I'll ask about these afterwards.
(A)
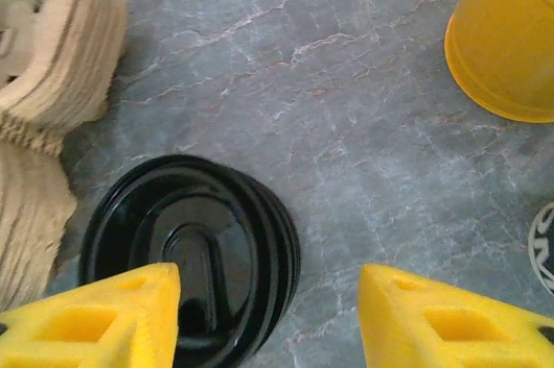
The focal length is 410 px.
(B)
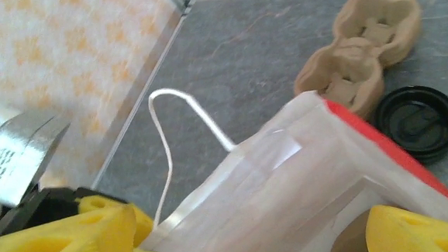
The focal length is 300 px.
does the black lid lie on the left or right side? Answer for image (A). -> left
